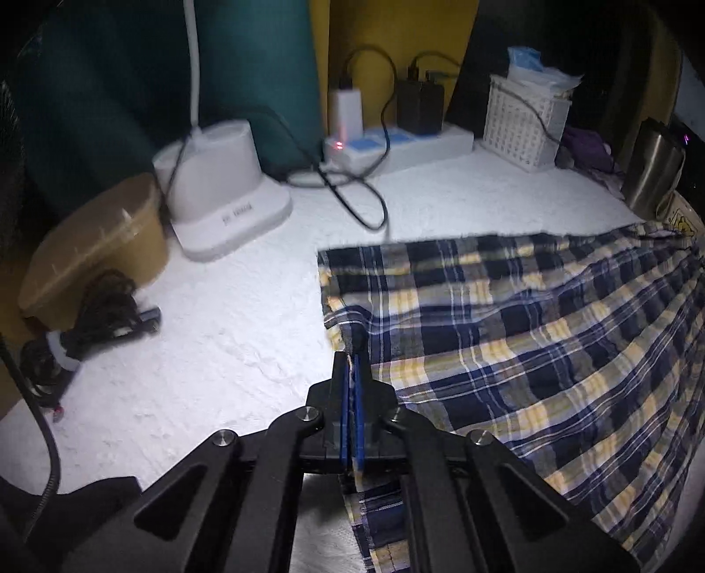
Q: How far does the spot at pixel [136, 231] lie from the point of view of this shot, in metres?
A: About 0.138 metres from the camera.
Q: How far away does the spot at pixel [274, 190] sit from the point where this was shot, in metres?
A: Maybe 0.227 metres.
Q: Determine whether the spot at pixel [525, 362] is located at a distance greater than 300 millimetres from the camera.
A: no
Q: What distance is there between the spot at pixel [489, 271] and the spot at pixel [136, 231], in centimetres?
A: Around 23.9 centimetres.
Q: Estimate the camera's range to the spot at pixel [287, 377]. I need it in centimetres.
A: Somewhere near 13.3 centimetres.
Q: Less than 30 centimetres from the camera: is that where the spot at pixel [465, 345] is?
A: yes
